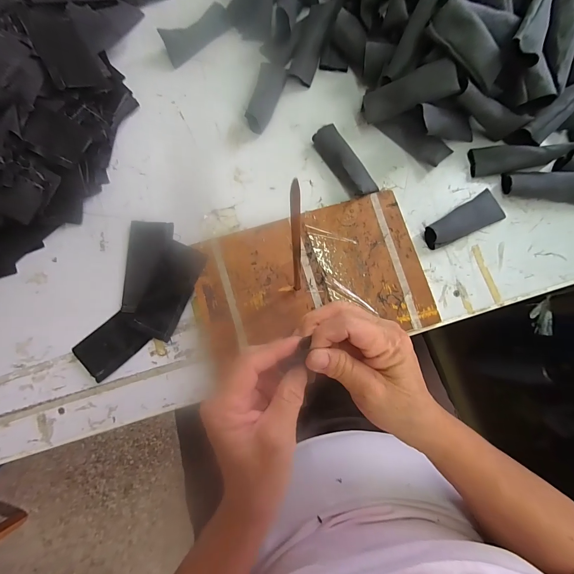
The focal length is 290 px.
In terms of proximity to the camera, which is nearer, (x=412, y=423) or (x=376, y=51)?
(x=412, y=423)

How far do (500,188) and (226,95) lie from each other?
0.39 m

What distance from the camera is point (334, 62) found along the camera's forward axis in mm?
410

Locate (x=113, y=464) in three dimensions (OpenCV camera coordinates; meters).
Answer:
(-0.627, 0.641, 1.062)

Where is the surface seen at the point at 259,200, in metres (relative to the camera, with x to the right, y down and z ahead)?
(-0.036, -0.115, 0.389)

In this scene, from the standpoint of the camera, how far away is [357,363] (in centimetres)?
20.7

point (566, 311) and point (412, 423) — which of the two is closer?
point (412, 423)

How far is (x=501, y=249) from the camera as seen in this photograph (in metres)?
0.38

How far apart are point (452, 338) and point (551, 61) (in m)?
0.72

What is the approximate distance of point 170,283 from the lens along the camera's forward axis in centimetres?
36.2

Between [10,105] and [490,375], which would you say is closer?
[10,105]

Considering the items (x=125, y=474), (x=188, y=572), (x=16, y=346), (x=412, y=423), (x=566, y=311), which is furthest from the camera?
(x=125, y=474)

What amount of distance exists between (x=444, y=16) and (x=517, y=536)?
0.48 meters

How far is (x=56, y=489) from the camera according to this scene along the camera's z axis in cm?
105.5

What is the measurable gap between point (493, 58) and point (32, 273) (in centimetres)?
60.7

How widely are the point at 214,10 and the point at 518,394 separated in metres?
1.02

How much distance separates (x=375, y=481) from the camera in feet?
0.94

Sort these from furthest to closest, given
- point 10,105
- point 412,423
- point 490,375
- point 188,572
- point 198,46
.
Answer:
point 490,375 > point 198,46 > point 10,105 > point 188,572 > point 412,423

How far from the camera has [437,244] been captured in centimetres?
36.5

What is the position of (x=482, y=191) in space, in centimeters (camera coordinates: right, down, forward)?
(25.6, -12.5, 38.4)

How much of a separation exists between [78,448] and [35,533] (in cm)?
31.9

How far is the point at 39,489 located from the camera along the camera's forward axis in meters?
1.06

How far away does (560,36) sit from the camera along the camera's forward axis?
0.33 m
